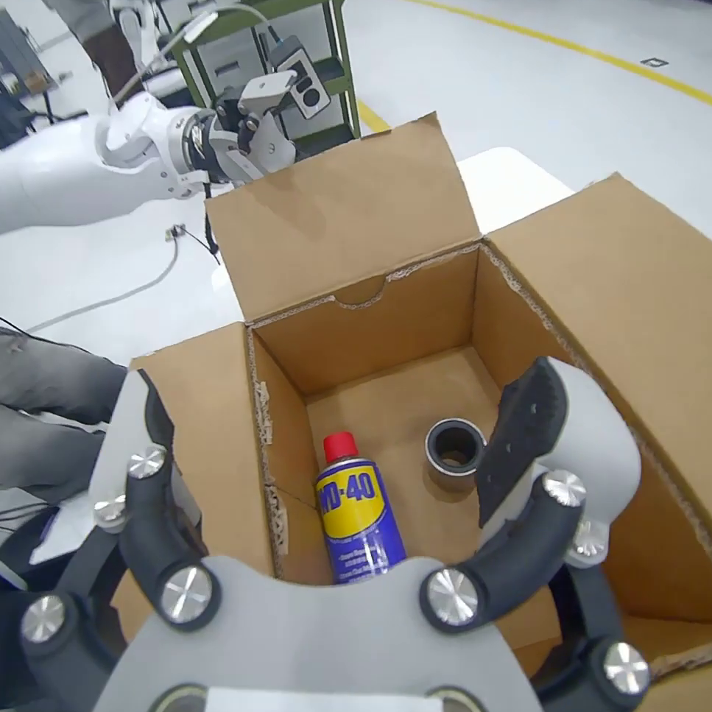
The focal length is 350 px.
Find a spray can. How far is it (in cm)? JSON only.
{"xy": [365, 544], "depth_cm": 28.4}
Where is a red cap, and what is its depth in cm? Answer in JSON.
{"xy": [339, 444], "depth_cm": 34.8}
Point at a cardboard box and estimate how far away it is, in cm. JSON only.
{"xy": [388, 319], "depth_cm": 34.9}
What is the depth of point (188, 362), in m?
0.310
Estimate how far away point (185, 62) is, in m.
1.392
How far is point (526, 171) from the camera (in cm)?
56.1
